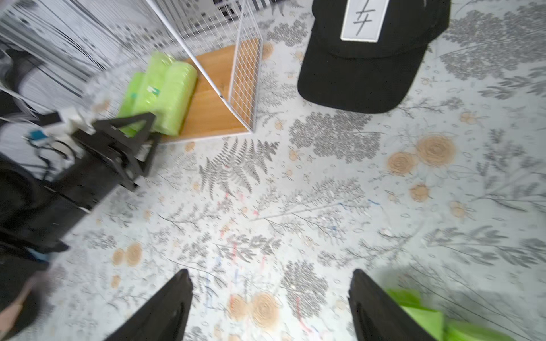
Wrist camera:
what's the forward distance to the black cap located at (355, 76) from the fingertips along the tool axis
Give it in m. Close to 0.239m.
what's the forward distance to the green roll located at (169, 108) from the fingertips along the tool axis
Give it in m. Close to 0.307m.
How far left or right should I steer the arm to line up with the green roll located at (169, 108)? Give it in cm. Something like 19.3cm left.
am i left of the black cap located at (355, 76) yes
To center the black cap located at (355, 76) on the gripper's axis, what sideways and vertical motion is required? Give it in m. It's 0.119m right and 0.078m up.
